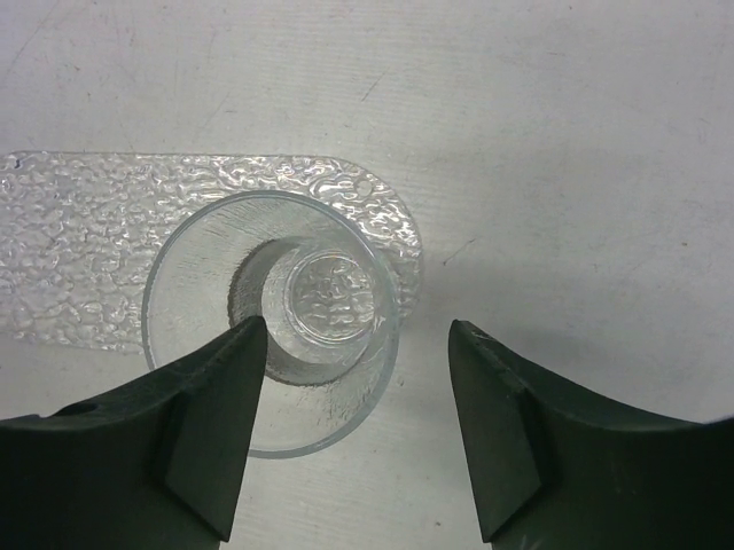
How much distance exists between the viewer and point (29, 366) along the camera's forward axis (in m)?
0.278

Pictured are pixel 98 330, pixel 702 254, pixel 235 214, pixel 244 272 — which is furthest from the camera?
pixel 98 330

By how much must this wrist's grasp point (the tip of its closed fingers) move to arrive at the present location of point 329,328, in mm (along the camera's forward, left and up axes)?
(99, 16, -11)

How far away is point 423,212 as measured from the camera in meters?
0.240

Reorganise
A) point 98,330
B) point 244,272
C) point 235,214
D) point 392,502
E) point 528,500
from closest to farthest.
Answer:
point 528,500 → point 235,214 → point 244,272 → point 392,502 → point 98,330

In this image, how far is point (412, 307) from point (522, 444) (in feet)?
0.527

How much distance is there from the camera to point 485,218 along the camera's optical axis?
235 millimetres

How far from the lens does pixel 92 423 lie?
0.207 ft

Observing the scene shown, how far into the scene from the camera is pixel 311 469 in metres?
0.254

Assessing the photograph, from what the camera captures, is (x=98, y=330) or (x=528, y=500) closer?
(x=528, y=500)

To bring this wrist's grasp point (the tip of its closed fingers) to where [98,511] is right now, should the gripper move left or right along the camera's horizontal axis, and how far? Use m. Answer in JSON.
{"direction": "left", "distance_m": 0.033}

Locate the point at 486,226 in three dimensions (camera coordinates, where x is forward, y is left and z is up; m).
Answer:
(0.236, -0.064, 0.025)

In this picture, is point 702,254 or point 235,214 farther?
point 702,254

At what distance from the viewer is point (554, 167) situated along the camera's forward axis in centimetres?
23.0

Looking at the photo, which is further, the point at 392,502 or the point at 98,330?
the point at 98,330

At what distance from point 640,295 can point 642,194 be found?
5.1 cm

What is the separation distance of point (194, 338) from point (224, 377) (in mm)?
66

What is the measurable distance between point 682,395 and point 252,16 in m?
0.304

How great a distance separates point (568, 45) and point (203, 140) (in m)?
0.201

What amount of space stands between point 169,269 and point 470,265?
15.1 centimetres

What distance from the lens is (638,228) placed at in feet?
0.738

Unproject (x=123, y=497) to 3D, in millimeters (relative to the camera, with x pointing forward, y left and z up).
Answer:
(62, 34, -31)

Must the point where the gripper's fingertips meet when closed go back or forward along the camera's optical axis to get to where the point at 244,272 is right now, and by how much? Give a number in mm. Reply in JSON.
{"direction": "forward", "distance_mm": 38}

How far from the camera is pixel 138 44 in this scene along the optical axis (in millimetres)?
260

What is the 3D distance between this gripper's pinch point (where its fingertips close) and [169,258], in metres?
0.063

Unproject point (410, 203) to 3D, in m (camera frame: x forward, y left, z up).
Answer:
(0.241, -0.024, 0.037)

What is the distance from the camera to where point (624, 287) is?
22.7cm
